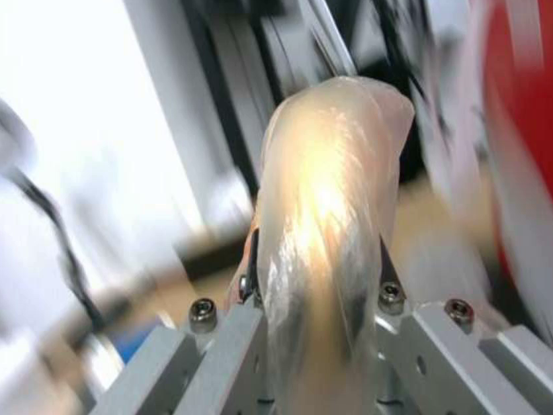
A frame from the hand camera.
<question>What is the range offset of the spot at pixel (159,157) behind the spot at pixel (552,40)? (Unit: millimetres)</question>
<answer>622</answer>
<question>Estimate the camera's range to the spot at pixel (204,71). (Unit: millimetres)</question>
<answer>917</answer>
<question>What's the camera depth reading for the spot at pixel (31,267)? (Unit: millimetres)</question>
<answer>989</answer>
<question>What's the depth of the spot at pixel (42,275) in this frame? (Unit: millimetres)</question>
<answer>991</answer>
<question>Please report the distance between the lens and the spot at pixel (103,257). (Unit: millimetres)</question>
<answer>908</answer>
<question>Let me check the distance from the spot at pixel (31,267) to the spot at pixel (103,257). (Unit: millimetres)</question>
<answer>277</answer>
<question>Does the gap between the lens and the spot at pixel (525,243) exceed 300 mm? True or false?</question>
<answer>false</answer>
